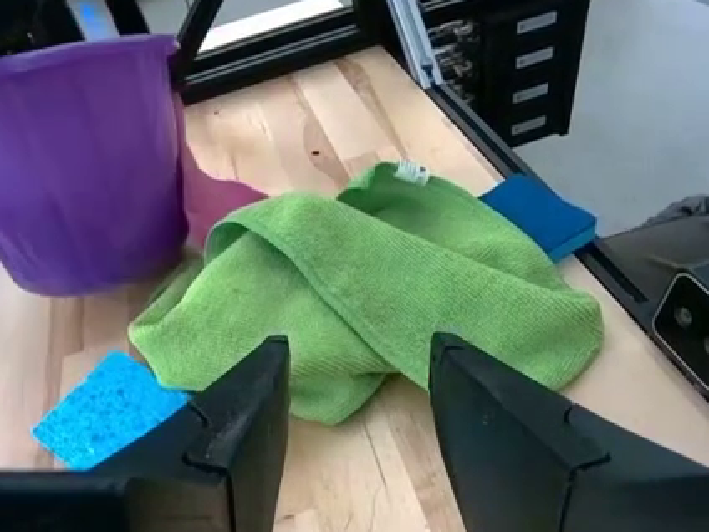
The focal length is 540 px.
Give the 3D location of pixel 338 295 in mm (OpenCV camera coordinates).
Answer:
(-9, 15, 277)

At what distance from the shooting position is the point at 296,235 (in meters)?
0.280

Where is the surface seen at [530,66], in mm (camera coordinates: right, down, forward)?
(197, -226, 623)

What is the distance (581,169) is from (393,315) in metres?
1.468

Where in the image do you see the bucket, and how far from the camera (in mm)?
(67, 154), 259 mm

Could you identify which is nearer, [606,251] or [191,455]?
[191,455]

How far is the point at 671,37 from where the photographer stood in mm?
1998

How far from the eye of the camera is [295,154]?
0.447 m

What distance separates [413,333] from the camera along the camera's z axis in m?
0.278

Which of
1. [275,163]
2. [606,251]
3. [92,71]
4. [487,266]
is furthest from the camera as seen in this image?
[275,163]

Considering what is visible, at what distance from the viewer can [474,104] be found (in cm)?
65.0

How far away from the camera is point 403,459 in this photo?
10.26 inches

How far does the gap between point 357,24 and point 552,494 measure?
0.565 meters

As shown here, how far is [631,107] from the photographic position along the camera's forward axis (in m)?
1.744

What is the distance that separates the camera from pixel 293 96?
51.3cm

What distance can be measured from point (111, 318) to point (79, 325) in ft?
0.074

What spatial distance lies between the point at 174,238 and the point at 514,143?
0.485 metres

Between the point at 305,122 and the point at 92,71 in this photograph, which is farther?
the point at 305,122
